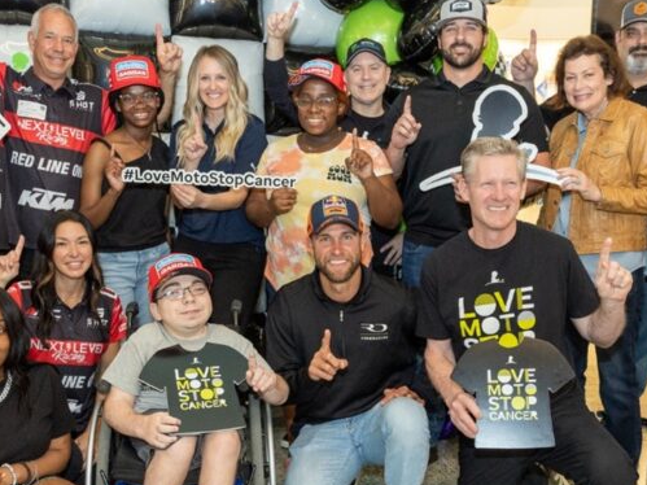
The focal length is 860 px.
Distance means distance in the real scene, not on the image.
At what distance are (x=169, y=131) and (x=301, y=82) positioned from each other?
2.80ft

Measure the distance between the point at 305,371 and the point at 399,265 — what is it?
45.0 inches

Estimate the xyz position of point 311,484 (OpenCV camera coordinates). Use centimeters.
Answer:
(-4, 82, 286)

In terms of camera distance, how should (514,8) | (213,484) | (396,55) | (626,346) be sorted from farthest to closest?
(514,8), (396,55), (626,346), (213,484)

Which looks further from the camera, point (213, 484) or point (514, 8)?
point (514, 8)

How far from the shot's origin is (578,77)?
324 centimetres

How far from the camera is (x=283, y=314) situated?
2.97 metres

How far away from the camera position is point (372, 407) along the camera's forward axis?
2.98 metres

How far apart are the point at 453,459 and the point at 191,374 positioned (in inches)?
67.2

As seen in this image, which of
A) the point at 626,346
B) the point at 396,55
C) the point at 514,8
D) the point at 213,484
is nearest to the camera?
the point at 213,484

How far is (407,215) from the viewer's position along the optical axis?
12.0 feet

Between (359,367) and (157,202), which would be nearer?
(359,367)

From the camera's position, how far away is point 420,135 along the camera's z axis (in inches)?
138

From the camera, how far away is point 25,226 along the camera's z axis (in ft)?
10.9

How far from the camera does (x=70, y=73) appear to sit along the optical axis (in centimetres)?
386

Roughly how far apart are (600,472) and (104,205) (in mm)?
2018

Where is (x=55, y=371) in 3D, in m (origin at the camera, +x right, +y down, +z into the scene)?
(-0.87, 0.42, 2.76)

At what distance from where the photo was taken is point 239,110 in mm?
3566

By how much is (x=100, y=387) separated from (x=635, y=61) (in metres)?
2.53

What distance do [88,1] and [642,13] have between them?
2.37 meters

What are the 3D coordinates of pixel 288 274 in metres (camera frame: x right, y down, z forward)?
(-0.14, 0.13, 3.51)

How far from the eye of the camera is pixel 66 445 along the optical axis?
276 cm

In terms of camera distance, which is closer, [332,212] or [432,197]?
[332,212]
